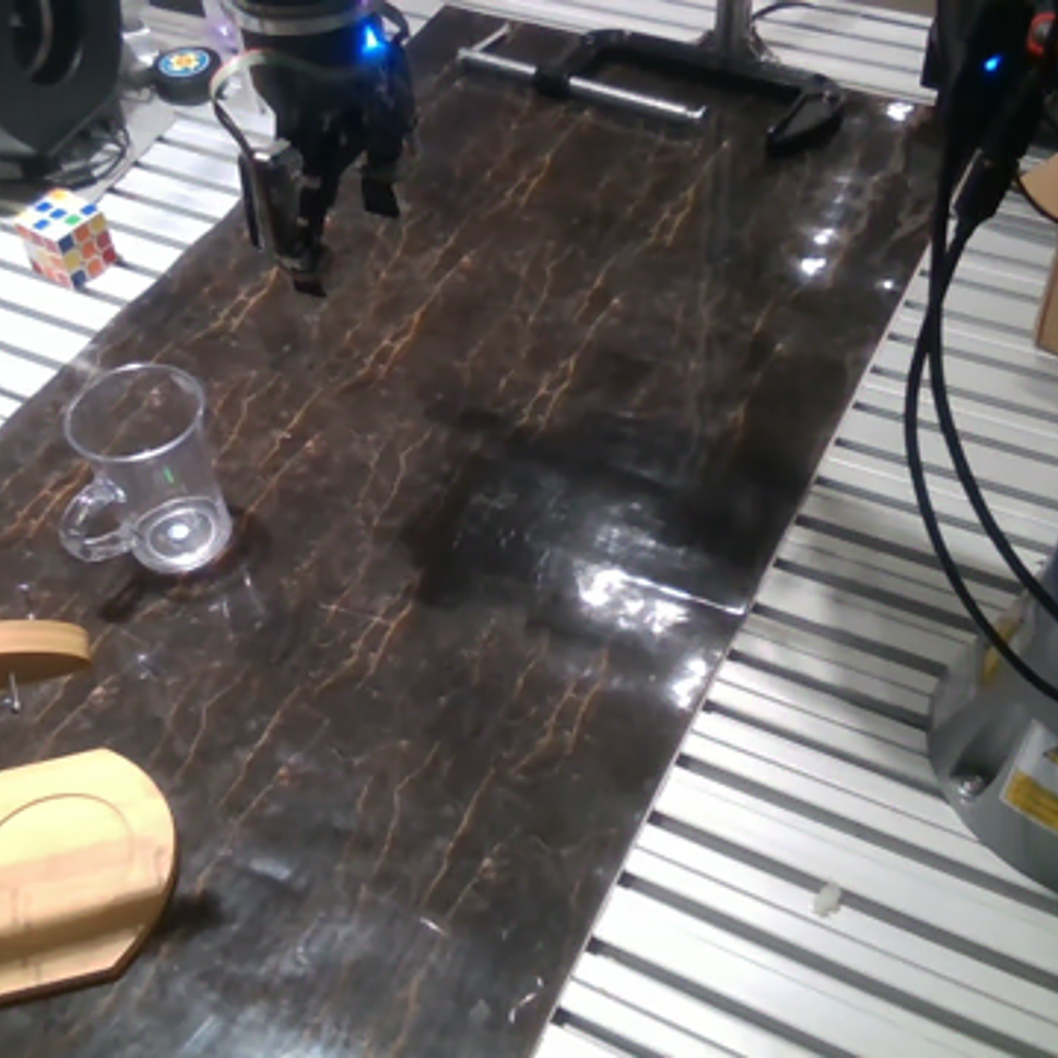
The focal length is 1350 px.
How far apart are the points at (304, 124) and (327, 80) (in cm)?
3.1
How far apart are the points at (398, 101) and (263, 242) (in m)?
0.133
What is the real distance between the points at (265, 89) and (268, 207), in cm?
6.1
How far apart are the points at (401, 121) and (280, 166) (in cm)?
13.1
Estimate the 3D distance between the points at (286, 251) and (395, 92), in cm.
13.3
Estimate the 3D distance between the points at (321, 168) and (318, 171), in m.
0.005
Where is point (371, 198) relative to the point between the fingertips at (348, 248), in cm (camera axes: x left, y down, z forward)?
-1.2, -3.6, 2.1
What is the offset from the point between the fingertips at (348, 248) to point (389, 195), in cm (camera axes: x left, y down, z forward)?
-2.4, -3.6, 1.3
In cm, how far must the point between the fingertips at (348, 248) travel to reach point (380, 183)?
4.7
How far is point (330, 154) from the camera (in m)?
0.747
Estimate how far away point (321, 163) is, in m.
0.751
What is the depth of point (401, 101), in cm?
80.7
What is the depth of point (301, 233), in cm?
76.0
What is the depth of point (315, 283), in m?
0.791
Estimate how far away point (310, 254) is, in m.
0.775
